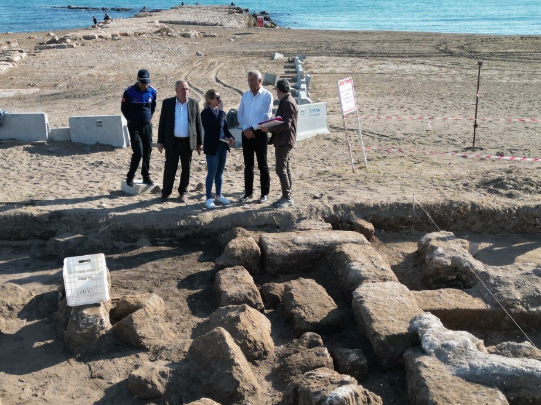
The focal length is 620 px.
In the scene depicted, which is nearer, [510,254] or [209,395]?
[209,395]

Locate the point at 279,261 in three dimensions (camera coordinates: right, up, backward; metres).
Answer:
(0.11, -0.75, -7.72)

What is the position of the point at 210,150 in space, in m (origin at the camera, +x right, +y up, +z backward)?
(-0.87, 0.74, -8.98)

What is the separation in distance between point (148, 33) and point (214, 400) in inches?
1303

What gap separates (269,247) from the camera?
25.3 feet

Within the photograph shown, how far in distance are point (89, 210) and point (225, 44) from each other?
76.2 feet

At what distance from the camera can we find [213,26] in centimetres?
4388

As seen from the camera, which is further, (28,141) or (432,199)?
(28,141)

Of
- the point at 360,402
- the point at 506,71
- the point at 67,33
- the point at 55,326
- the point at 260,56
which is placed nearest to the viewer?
the point at 360,402

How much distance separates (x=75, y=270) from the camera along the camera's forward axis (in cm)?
666

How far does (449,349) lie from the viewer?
18.0 ft

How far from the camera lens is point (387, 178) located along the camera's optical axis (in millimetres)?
10483

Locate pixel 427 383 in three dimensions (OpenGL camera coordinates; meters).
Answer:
(1.29, -1.49, -5.10)

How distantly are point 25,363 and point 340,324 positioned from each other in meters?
3.25

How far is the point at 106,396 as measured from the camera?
5.45 m

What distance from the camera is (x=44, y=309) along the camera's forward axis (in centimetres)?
677

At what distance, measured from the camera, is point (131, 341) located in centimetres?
614

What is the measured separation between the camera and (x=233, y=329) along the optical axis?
6018mm

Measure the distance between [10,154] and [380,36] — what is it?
26.4m

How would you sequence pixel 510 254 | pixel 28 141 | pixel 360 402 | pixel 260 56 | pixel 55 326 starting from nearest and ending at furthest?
pixel 360 402 → pixel 55 326 → pixel 510 254 → pixel 28 141 → pixel 260 56

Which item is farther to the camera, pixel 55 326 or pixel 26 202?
pixel 26 202

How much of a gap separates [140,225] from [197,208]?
2.98ft

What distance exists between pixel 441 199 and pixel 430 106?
301 inches
